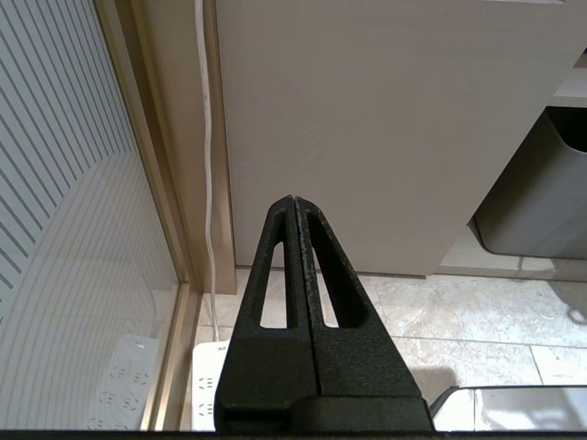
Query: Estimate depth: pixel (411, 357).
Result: 74.6 cm
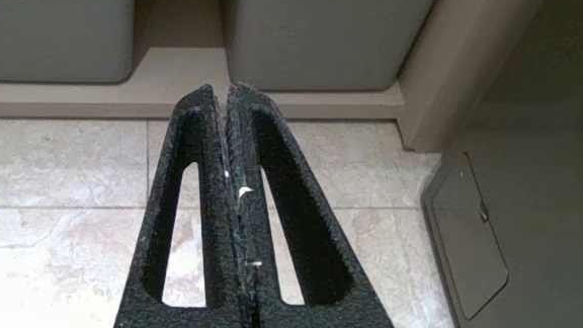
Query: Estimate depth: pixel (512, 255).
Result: 68.0 cm
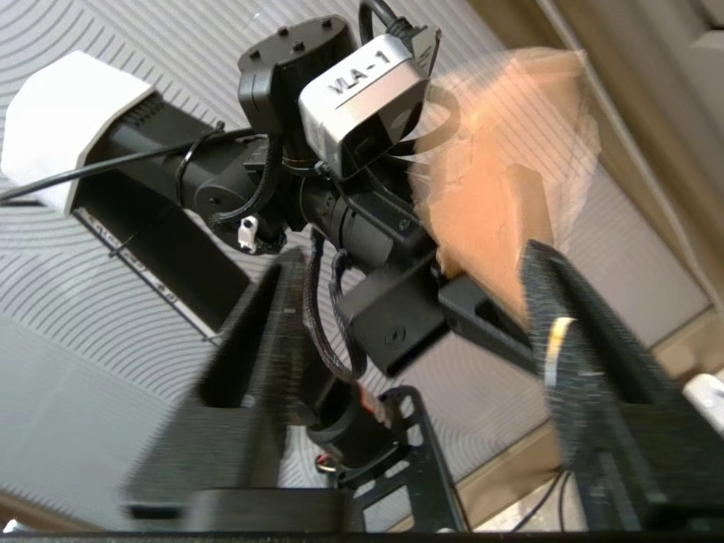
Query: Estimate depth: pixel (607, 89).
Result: 48.5 cm
